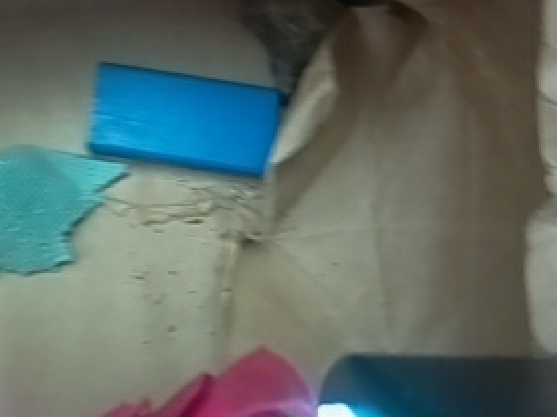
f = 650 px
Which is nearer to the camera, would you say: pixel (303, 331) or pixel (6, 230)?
pixel (6, 230)
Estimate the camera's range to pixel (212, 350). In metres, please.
0.235
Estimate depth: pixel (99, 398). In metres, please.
0.224
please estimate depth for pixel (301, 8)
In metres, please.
0.213
